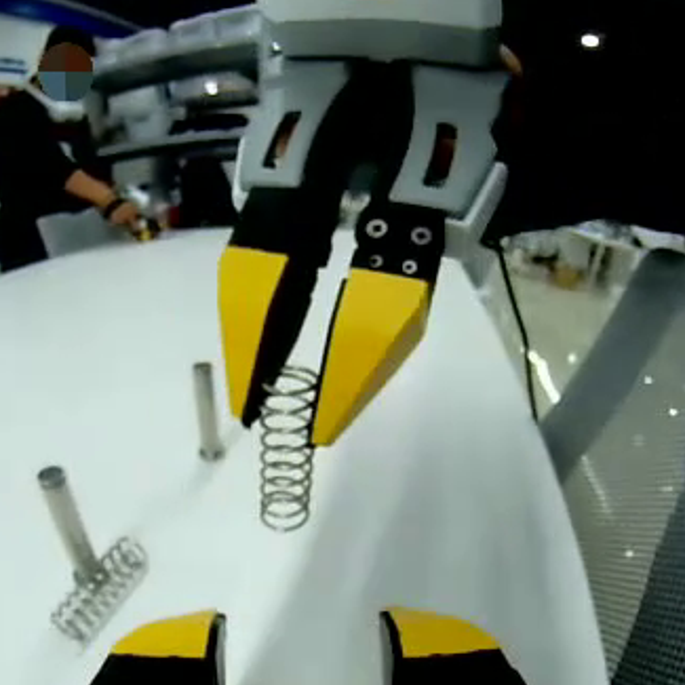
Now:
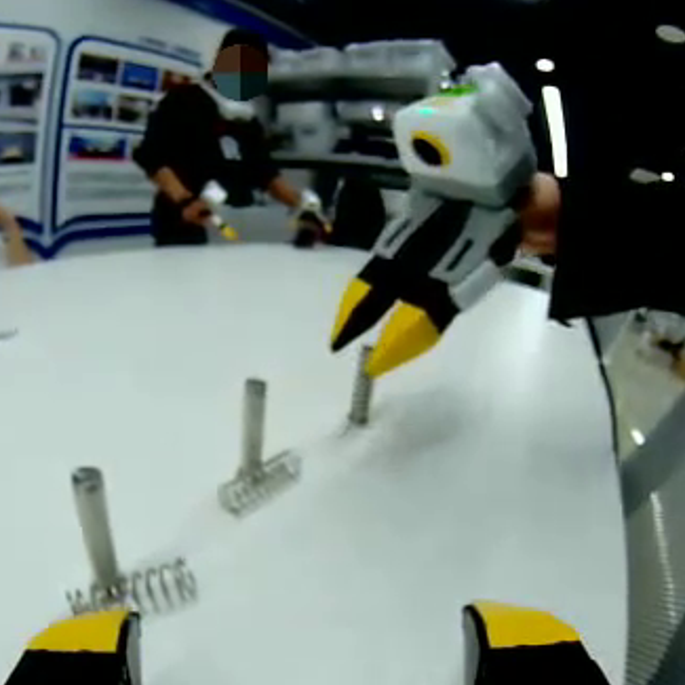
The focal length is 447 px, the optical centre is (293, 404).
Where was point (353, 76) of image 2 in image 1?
[180, 54]
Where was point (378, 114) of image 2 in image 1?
[212, 88]
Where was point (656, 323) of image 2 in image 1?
[527, 240]
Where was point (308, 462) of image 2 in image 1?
[159, 532]
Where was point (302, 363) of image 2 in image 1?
[144, 385]
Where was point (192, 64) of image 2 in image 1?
[16, 72]
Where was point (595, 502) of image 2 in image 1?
[525, 484]
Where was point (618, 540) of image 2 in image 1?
[565, 529]
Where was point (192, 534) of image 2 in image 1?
[38, 677]
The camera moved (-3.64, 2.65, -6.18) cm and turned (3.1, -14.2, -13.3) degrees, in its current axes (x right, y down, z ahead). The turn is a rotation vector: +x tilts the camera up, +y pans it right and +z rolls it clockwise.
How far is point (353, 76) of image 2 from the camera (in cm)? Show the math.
Same point in image 1: (180, 54)
Lens distortion: too large to triangulate
Depth ~ 208.2 cm
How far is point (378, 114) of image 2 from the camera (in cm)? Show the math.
Same point in image 1: (212, 88)
Lens distortion: too large to triangulate
Depth ~ 287.9 cm
